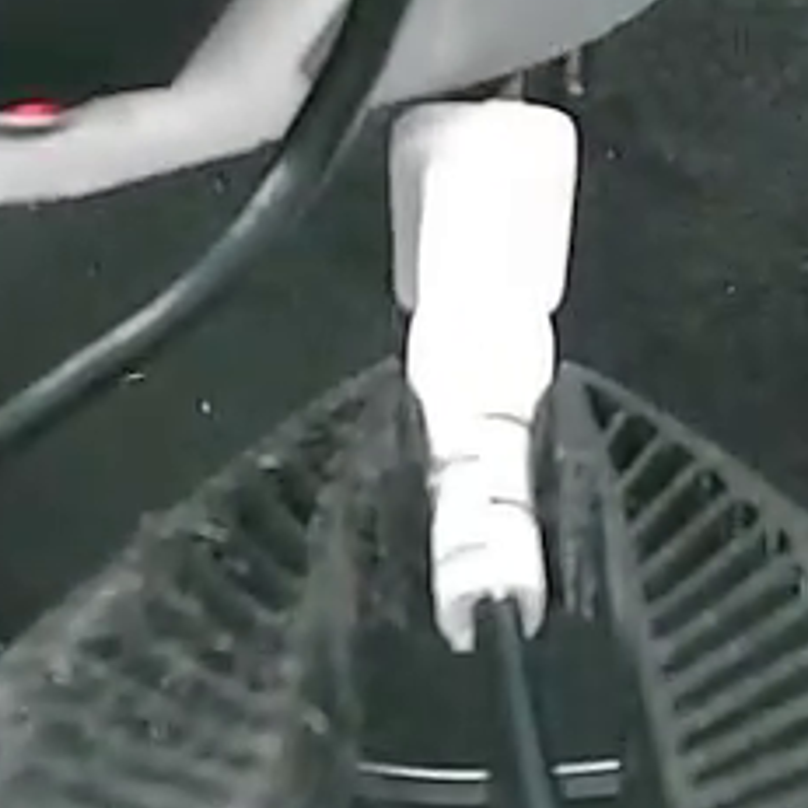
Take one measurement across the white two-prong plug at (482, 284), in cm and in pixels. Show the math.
Actual span ≈ 4.2 cm
Edge pixels: (482, 103), (482, 603)
Span in pixels = 603 − 103 = 500 px
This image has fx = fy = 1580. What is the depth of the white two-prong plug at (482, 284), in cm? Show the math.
Depth = focal length × actual span / span in pixels = 1580 × 4.2 / 500 = 13.3 cm
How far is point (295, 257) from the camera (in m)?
0.21
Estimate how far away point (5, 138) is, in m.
0.10
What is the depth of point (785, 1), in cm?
23.5
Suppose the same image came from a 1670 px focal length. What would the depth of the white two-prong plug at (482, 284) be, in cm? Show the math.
Depth = focal length × actual span / span in pixels = 1670 × 4.2 / 500 = 14.0 cm
